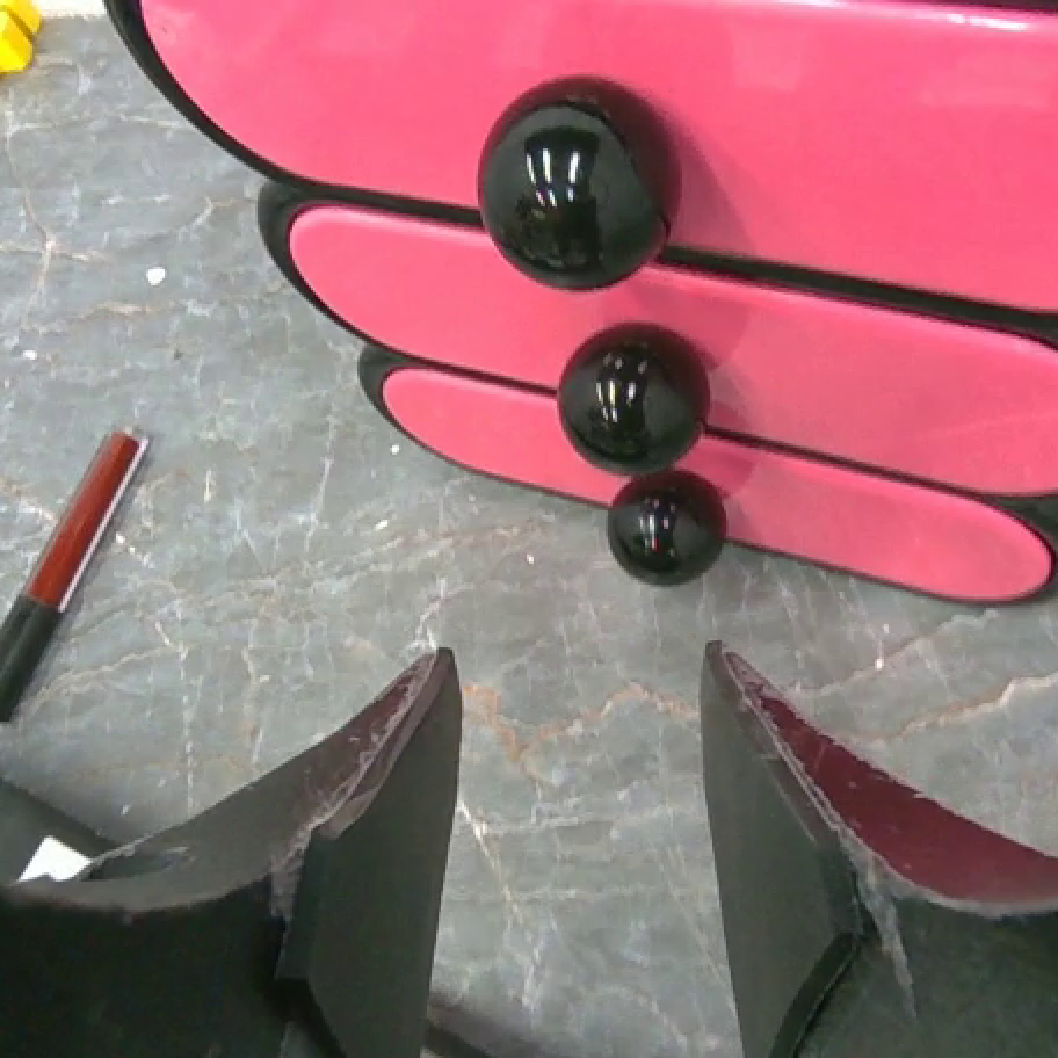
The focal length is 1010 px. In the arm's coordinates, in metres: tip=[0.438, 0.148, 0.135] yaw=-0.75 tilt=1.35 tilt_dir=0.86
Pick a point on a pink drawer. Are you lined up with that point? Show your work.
Pink drawer: pixel (966, 407)
Going straight down, the gripper lands at: (667, 836)
Gap right in the image ≈ 0.068 m
Gap up in the image ≈ 0.055 m
Image right, in the arm's axes = (cos(yaw), sin(yaw)) = (cos(-0.75), sin(-0.75)) = (0.732, -0.682)
Image up, in the arm's axes = (-sin(yaw), cos(yaw)) = (0.682, 0.732)
Move = gap right * image right + gap up * image up = 0.068 * (0.732, -0.682) + 0.055 * (0.682, 0.732) = (0.087, -0.006) m
Goal = tip + move = (0.438, 0.148) + (0.087, -0.006) = (0.525, 0.142) m
Distance to move = sqrt(0.087^2 + (-0.006)^2) = 0.087 m
Lined up (within 0.02 m)? 0.087 >= 0.02, so no
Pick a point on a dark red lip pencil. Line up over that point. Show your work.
Dark red lip pencil: pixel (17, 650)
Going straight down, the gripper lands at: (667, 836)
Gap right in the image ≈ -0.200 m
Gap up in the image ≈ 0.060 m
Image right, in the arm's axes = (cos(yaw), sin(yaw)) = (cos(-0.75), sin(-0.75)) = (0.732, -0.682)
Image up, in the arm's axes = (-sin(yaw), cos(yaw)) = (0.682, 0.732)
Move = gap right * image right + gap up * image up = -0.200 * (0.732, -0.682) + 0.060 * (0.682, 0.732) = (-0.105, 0.180) m
Goal = tip + move = (0.438, 0.148) + (-0.105, 0.180) = (0.333, 0.328) m
Distance to move = sqrt((-0.105)^2 + 0.180^2) = 0.208 m
Lined up to begin with (within 0.02 m)? 0.208 >= 0.02, so no
